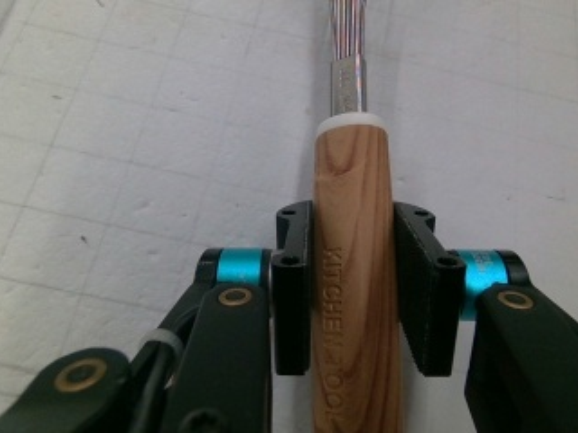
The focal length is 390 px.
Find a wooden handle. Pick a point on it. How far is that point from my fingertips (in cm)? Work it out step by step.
Where the fingertips would meet: at (347, 242), depth ≈ 11.4 cm
Wooden handle: at (354, 323), depth ≈ 7.7 cm
Forward = object depth − fingertip depth = 7.7 − 11.4 = -3.7 cm
Right of the fingertips ≈ -0.2 cm
Down from the fingertips ≈ 1.4 cm
Total distance = √(forward² + right² + down²) = √((-3.7)² + (-0.2)² + 1.4²) = 4.0 cm
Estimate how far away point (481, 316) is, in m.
0.07
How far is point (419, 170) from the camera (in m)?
0.13
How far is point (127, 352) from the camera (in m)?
0.10
